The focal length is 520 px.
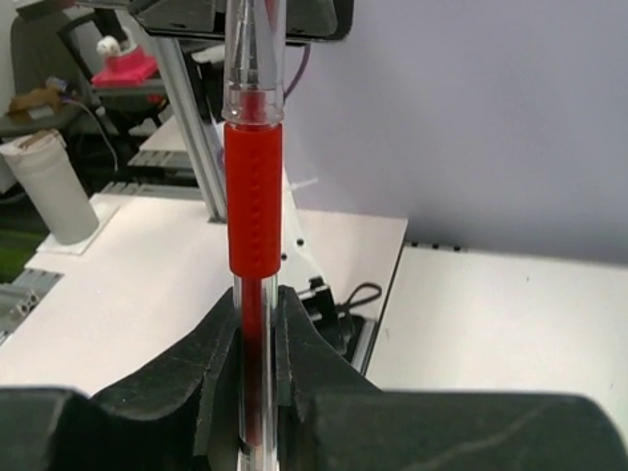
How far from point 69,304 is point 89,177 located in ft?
6.973

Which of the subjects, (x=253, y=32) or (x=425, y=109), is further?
(x=425, y=109)

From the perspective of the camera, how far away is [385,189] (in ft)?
2.484

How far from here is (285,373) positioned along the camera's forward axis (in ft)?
0.280

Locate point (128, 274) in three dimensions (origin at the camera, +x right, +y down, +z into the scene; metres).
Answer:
(-0.287, 0.061, 0.792)

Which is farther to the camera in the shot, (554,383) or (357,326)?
(357,326)

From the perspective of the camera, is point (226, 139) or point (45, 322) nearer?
point (226, 139)

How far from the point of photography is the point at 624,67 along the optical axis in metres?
0.557

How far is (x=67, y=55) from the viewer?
246.4cm

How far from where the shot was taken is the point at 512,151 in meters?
0.656

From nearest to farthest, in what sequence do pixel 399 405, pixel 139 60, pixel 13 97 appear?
pixel 399 405
pixel 139 60
pixel 13 97

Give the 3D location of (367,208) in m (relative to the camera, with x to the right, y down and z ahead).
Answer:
(0.080, -0.041, 0.789)

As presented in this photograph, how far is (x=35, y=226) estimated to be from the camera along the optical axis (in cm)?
246.3

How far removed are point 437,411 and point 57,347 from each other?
2.525 ft

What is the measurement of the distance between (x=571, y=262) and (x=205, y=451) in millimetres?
719

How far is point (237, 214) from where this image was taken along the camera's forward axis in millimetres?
102

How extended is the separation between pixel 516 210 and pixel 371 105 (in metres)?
0.239

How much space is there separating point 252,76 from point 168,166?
0.998 meters

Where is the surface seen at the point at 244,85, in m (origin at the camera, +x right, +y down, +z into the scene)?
(-0.013, -0.027, 0.093)

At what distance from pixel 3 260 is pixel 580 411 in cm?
267.5

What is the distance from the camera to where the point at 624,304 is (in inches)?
24.60

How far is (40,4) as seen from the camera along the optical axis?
2.611 feet

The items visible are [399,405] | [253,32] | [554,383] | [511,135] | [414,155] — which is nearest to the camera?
[399,405]
